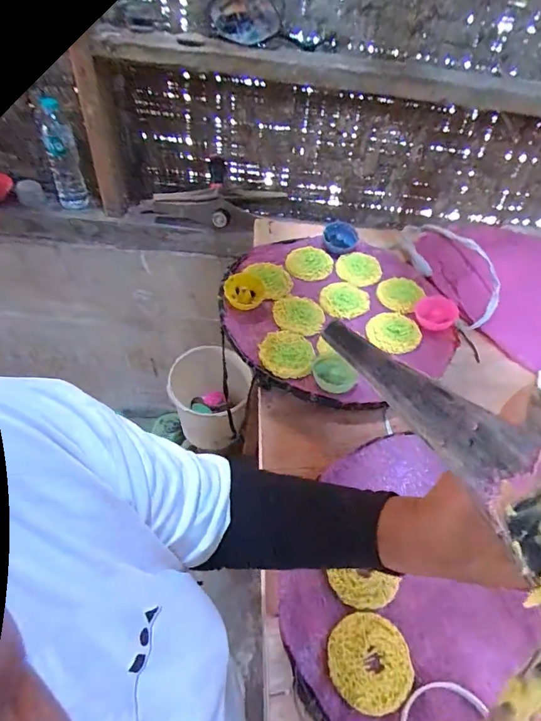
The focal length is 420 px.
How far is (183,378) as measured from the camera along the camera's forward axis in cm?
121.7

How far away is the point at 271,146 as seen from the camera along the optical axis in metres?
1.010

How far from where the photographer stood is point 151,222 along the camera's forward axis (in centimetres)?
105.6

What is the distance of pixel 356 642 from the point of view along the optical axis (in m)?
0.409

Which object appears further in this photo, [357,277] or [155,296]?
[155,296]

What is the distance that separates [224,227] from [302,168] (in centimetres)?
24.1

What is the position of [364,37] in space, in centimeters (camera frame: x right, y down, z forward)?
(18.6, -64.1, 82.9)

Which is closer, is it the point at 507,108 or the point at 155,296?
the point at 507,108

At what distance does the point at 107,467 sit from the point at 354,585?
0.312 meters

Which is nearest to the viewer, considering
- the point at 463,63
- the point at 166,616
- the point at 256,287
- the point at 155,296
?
the point at 166,616

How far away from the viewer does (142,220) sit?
41.57 inches

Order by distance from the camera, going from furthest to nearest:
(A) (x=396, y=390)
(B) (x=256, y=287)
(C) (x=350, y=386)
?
(B) (x=256, y=287) → (C) (x=350, y=386) → (A) (x=396, y=390)

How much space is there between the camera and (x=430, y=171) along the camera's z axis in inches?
39.26

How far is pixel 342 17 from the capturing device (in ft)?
2.773

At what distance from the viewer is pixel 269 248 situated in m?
0.733

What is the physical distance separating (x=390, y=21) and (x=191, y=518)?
37.57 inches

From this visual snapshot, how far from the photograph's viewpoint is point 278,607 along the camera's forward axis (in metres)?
0.425

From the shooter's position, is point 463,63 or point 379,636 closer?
point 379,636

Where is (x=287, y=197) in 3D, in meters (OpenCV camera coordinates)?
(0.045, -0.423, 1.083)

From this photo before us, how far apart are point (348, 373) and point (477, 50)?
0.741 meters

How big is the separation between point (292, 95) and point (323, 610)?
3.155 feet

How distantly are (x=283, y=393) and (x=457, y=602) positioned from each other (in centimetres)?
31.6

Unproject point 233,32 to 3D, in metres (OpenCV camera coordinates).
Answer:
(-0.073, -0.652, 0.831)
